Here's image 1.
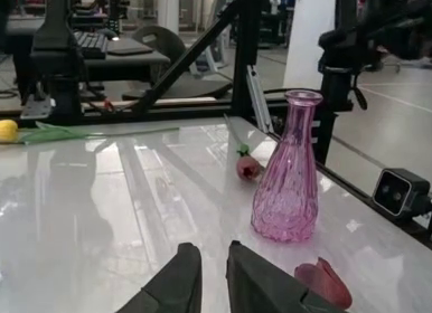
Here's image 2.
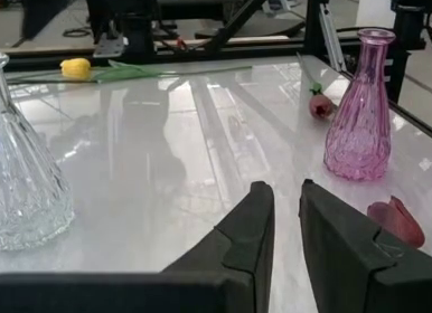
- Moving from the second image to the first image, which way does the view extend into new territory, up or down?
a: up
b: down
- a
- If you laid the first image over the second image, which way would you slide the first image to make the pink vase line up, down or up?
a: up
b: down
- a
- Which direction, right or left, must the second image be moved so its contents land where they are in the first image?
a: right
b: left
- b
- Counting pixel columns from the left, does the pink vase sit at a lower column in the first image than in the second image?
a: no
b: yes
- b
